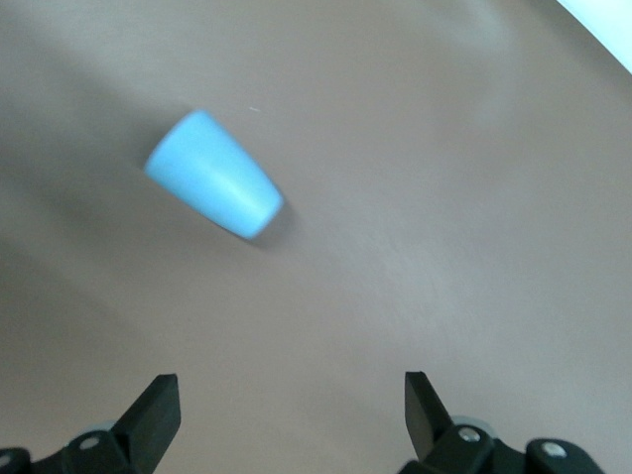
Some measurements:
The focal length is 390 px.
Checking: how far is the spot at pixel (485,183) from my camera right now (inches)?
16.2
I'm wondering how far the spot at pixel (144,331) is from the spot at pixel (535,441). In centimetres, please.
37.7
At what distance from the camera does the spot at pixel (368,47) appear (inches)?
15.0
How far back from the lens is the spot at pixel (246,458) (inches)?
16.4
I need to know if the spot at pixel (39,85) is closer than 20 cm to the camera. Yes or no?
no
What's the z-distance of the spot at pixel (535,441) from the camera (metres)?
0.099
